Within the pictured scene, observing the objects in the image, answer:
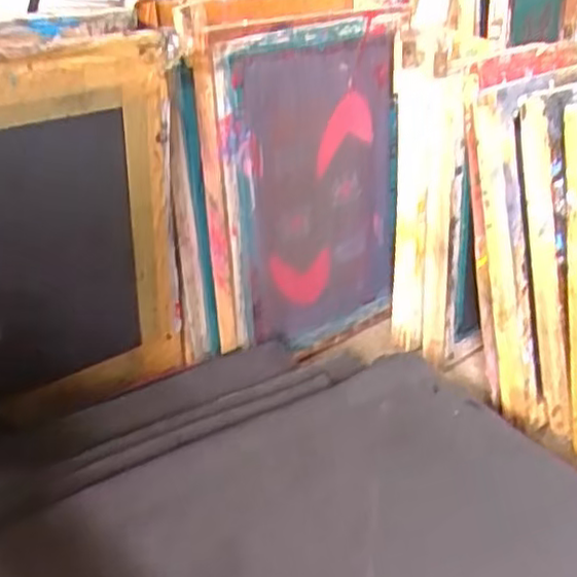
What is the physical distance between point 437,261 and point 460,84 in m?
0.237

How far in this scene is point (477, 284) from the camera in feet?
3.227

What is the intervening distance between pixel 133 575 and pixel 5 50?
496 millimetres

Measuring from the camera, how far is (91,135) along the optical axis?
73.2cm

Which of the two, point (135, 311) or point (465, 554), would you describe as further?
point (135, 311)

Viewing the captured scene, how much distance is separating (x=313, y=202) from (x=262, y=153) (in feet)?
0.404

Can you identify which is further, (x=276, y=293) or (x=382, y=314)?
(x=382, y=314)

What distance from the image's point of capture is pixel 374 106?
998 millimetres

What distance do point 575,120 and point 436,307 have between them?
31.2cm

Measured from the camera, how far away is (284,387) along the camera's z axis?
32.61 inches

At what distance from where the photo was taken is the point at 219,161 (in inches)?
35.03

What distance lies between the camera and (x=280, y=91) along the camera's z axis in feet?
2.966

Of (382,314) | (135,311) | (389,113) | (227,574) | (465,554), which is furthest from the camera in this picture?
(382,314)

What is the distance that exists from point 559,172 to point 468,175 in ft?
0.362

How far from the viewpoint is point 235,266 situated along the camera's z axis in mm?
927

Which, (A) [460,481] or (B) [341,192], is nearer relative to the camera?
(A) [460,481]

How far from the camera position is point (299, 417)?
77.3 cm

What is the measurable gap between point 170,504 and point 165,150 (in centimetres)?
40.5

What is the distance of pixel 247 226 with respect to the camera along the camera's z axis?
0.938 meters

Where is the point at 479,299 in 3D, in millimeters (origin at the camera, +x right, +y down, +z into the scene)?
(254, 15, 985)

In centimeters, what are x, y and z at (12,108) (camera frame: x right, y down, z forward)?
(-26.6, -17.4, 71.0)

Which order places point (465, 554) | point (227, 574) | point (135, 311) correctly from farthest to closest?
point (135, 311)
point (465, 554)
point (227, 574)

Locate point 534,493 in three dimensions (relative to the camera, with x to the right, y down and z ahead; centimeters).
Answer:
(24.2, 20.1, 73.4)
